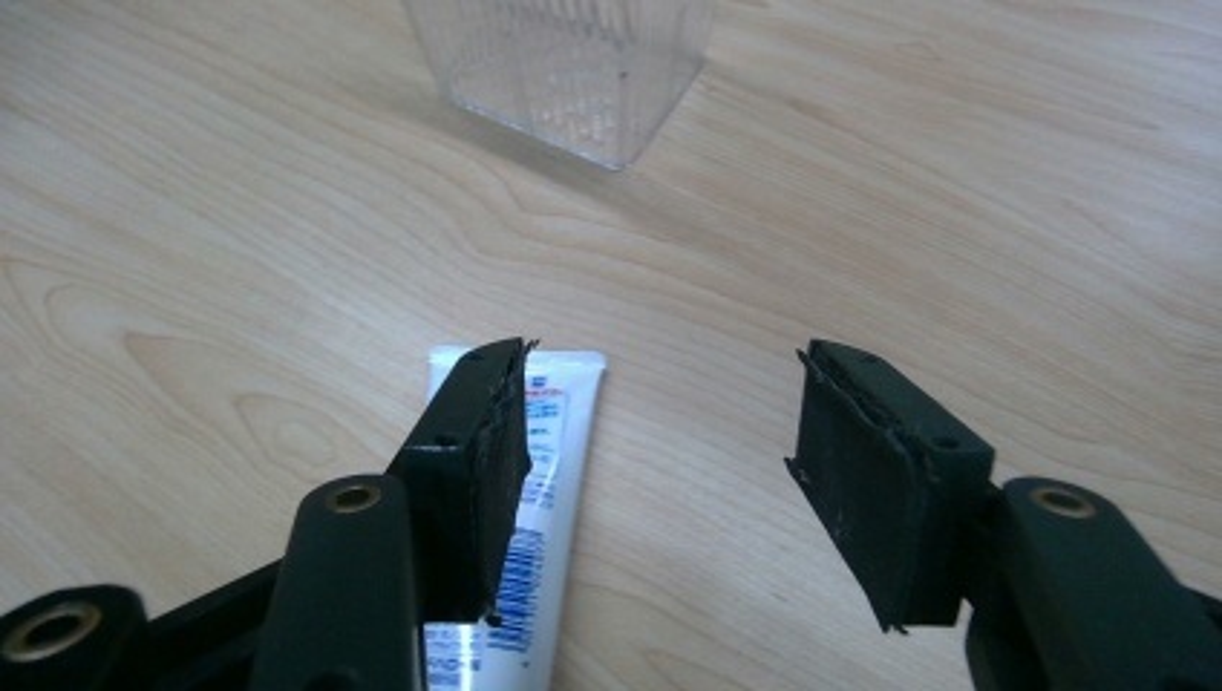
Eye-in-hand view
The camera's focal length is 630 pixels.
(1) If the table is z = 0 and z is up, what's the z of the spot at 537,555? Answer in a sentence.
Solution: It's 2.3 cm up.
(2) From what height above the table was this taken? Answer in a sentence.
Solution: The camera is at 20.4 cm.
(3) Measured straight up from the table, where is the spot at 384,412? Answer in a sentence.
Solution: It's 0.0 cm up.
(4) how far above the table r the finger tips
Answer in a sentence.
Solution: The tips are 9.9 cm up.
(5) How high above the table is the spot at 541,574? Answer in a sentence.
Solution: It's 2.2 cm up.
